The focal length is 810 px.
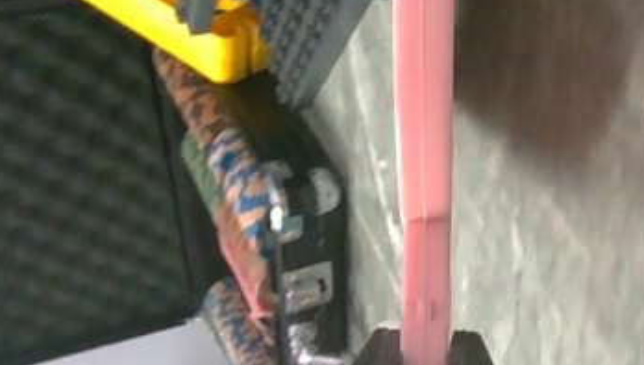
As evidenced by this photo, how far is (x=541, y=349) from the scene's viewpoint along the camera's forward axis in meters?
0.248

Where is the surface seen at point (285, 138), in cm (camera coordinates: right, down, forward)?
(-1.6, -2.1, 40.8)

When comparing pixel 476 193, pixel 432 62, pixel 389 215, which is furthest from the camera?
pixel 389 215

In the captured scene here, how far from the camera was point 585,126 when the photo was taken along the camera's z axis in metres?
0.199

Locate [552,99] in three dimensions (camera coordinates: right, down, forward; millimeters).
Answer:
(62, -22, 210)

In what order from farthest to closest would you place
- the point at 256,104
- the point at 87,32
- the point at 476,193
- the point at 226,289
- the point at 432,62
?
the point at 226,289 → the point at 87,32 → the point at 256,104 → the point at 476,193 → the point at 432,62

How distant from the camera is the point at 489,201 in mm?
258

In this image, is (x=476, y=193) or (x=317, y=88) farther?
(x=317, y=88)

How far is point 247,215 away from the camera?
1.305ft

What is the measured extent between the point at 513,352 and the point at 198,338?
1.820 feet

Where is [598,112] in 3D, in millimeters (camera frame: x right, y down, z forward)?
(69, -18, 192)

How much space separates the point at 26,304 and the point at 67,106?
0.172 m

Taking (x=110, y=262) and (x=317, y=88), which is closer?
(x=317, y=88)

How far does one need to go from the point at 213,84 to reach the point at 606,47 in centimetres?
29.0

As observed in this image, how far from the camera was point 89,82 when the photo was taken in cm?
55.4

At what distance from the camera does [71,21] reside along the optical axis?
0.524 metres

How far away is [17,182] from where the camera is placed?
0.579 metres

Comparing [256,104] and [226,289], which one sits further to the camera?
[226,289]

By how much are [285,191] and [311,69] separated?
0.056 metres

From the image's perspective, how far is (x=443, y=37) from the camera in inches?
5.16

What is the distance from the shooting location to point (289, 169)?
386 millimetres

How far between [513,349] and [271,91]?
0.720ft

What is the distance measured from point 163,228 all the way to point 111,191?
56 millimetres
